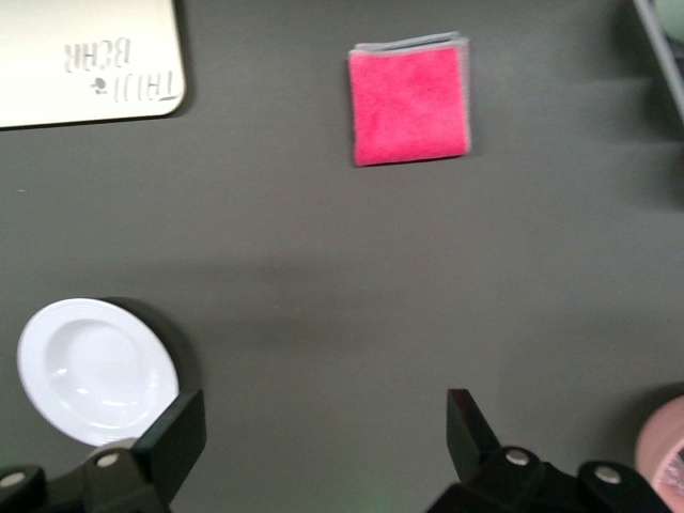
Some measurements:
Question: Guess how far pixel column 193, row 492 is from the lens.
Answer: 613 mm

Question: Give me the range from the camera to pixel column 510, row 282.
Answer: 478 mm

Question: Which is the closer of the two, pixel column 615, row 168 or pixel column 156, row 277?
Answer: Pixel column 615, row 168

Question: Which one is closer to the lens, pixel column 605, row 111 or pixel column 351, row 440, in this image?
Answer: Pixel column 605, row 111

